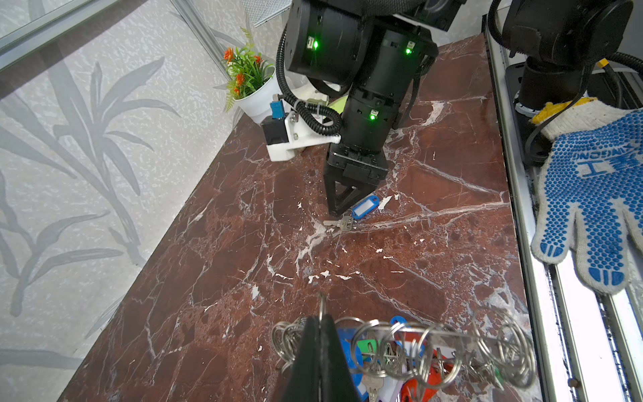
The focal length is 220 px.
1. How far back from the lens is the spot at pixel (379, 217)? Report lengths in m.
0.337
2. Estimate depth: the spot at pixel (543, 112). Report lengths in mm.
285
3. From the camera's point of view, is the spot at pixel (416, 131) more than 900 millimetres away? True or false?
false
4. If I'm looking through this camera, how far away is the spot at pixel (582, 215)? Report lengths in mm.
223
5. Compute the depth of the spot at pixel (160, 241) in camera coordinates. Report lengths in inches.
22.8
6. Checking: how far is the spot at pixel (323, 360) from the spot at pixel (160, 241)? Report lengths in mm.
659
